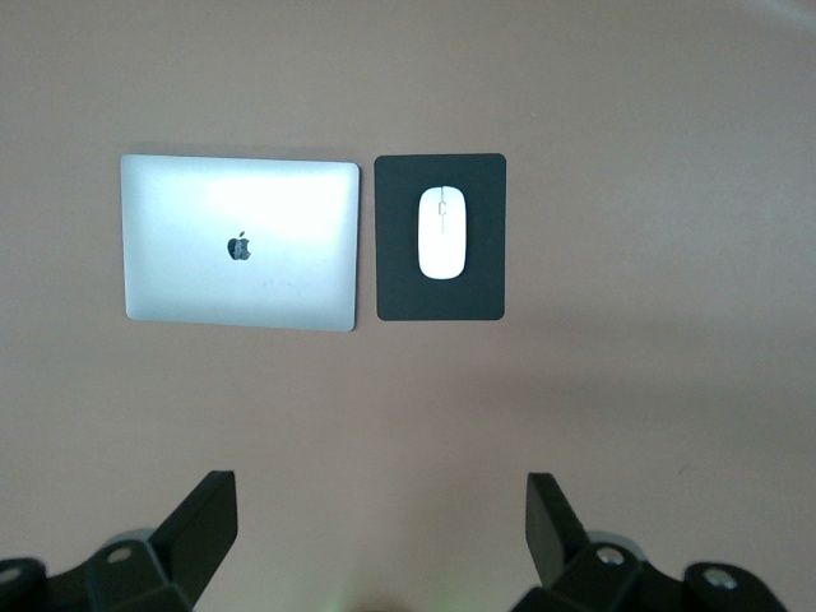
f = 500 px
gripper aperture needed for the mouse? A rough figure will do. Tell me briefly.
It's about 6 cm across.
What's the span of the mouse along its longest direction? A rough figure will do. Tell me briefly.
That's around 12 cm.
